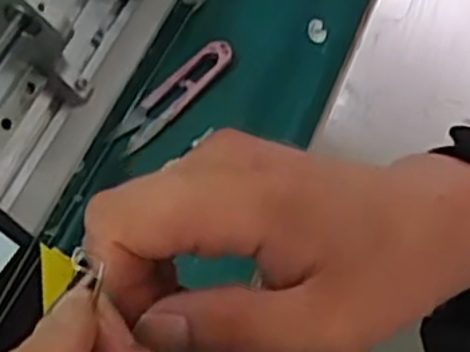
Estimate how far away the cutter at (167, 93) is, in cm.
50.6
